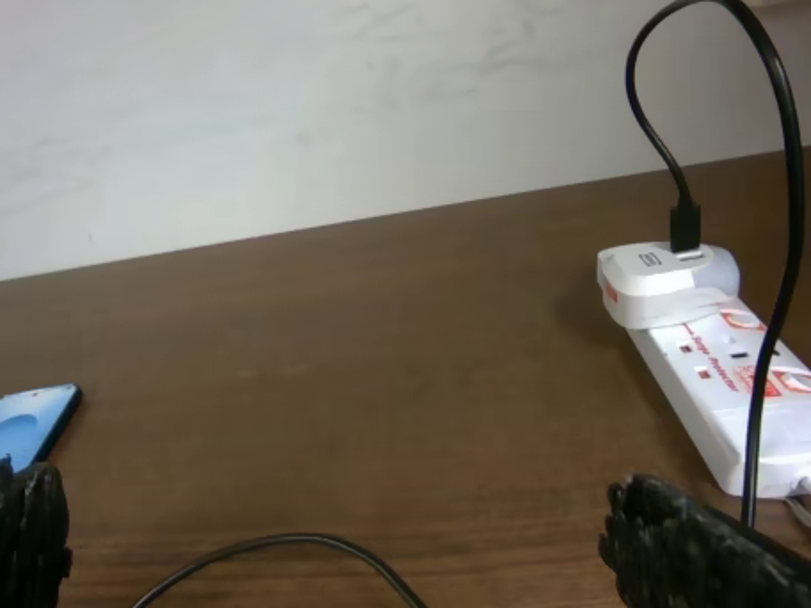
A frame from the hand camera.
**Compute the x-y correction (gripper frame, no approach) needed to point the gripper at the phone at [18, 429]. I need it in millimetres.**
235 to the left, then 190 down

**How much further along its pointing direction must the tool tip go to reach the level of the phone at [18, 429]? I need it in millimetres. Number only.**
254

